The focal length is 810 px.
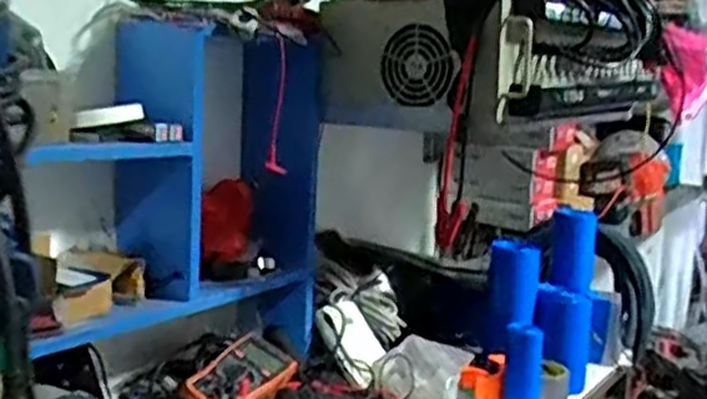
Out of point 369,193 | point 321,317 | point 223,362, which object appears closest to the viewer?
point 223,362

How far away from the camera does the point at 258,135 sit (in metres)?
1.200

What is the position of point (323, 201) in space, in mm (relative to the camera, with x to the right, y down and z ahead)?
(-66, 4, 1780)

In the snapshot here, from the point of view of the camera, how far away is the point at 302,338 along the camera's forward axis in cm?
133.5

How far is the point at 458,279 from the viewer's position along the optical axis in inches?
59.96

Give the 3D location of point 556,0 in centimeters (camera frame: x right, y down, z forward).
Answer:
(28.0, -27.4, 112.4)

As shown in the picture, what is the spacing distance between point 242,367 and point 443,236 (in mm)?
340

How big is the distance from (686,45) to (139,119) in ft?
4.421

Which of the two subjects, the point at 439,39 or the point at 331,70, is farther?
the point at 331,70

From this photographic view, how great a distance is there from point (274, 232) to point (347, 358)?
0.231 m

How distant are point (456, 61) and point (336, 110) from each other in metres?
0.278

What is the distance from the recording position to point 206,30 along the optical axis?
41.15 inches

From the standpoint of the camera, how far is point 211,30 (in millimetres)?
1047

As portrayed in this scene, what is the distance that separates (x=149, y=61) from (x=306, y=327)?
1.626 feet

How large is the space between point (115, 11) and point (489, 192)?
1.013 meters

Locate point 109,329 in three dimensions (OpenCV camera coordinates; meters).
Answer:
(-0.296, 0.158, 0.980)

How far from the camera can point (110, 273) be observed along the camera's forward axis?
1.011 m

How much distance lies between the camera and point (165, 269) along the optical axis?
1114 mm

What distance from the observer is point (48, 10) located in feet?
3.549

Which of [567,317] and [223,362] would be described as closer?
[223,362]

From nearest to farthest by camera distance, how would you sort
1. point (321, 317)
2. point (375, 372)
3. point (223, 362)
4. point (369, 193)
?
point (223, 362)
point (375, 372)
point (321, 317)
point (369, 193)

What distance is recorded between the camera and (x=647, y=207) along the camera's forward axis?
5.245 ft

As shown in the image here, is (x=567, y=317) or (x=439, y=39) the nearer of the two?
(x=439, y=39)
